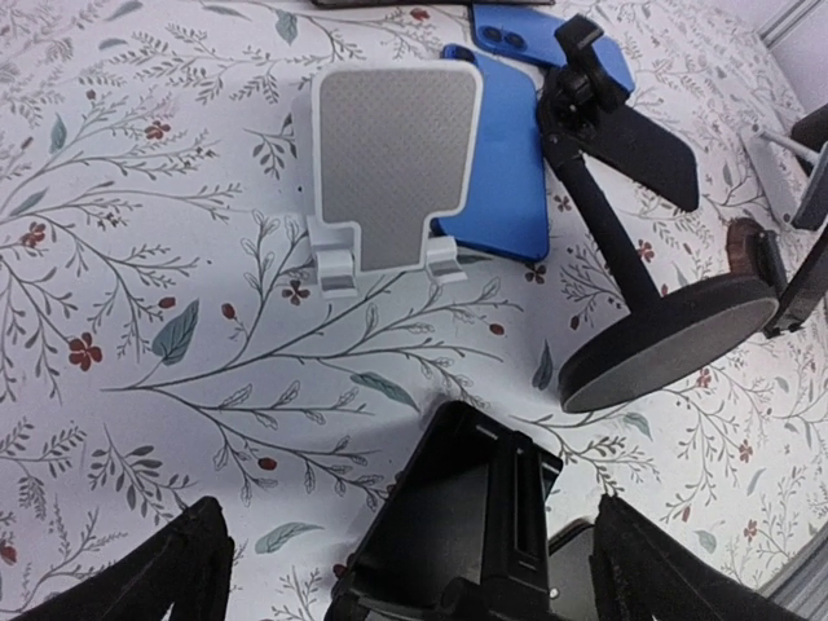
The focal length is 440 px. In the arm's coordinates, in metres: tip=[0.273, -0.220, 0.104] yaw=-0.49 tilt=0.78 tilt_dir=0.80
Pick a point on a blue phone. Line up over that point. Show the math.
Blue phone: at (505, 220)
Going straight down, the gripper lands at: (354, 483)
Offset right in the picture ≈ 0.074 m
Offset up in the picture ≈ 0.131 m
Picture right, in the arm's axes = (cos(yaw), sin(yaw)) = (cos(-0.49), sin(-0.49)) = (0.882, -0.471)
Picture up, in the arm's axes = (-sin(yaw), cos(yaw)) = (0.471, 0.882)
Move = offset right × picture right + offset up × picture up = 0.074 × (0.882, -0.471) + 0.131 × (0.471, 0.882) = (0.127, 0.081) m
Goal = tip + move = (0.273, -0.220) + (0.127, 0.081) = (0.400, -0.139) m
Length of the move = √(0.127² + 0.081²) = 0.151 m
Lined up already (within 0.02 m)? 0.151 ≥ 0.02, so no
